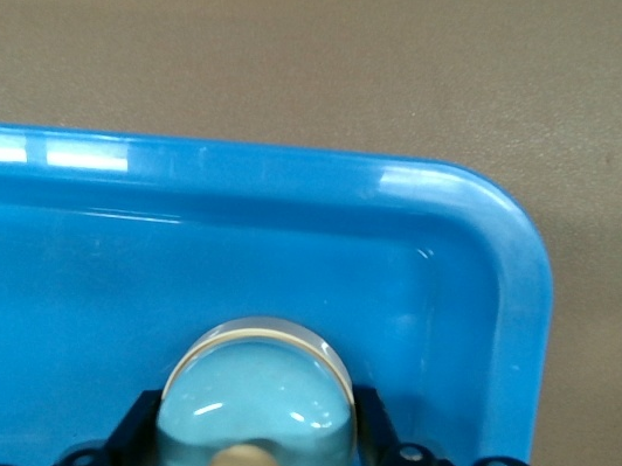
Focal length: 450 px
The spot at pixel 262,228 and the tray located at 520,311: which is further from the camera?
The spot at pixel 262,228 is farther.
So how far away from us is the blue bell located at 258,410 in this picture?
Roughly 11.9 centimetres.
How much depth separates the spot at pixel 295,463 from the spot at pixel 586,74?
I'd say 2.8 centimetres.
